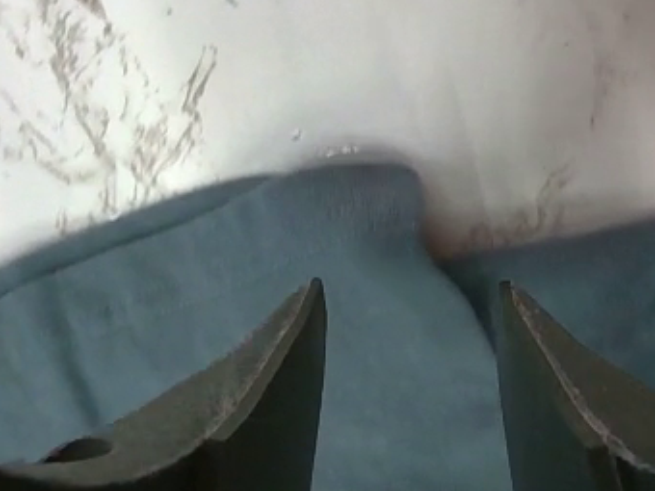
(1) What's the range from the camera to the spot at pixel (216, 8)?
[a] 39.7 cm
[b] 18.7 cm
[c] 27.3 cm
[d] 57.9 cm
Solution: [b] 18.7 cm
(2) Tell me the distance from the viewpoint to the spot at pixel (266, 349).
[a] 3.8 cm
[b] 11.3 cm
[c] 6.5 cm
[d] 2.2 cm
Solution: [b] 11.3 cm
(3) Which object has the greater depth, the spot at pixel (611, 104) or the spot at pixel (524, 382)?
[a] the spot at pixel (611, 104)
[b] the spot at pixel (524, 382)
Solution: [a] the spot at pixel (611, 104)
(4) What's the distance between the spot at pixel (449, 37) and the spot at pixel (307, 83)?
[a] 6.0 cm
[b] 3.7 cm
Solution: [b] 3.7 cm
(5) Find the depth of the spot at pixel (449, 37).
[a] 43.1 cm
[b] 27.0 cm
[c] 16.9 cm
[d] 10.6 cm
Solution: [c] 16.9 cm
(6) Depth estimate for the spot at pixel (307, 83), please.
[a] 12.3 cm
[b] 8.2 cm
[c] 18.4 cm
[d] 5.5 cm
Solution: [c] 18.4 cm
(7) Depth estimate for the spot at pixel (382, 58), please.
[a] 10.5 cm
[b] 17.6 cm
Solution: [b] 17.6 cm
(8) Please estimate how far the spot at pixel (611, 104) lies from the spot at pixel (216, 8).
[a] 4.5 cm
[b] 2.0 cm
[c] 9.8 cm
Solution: [c] 9.8 cm
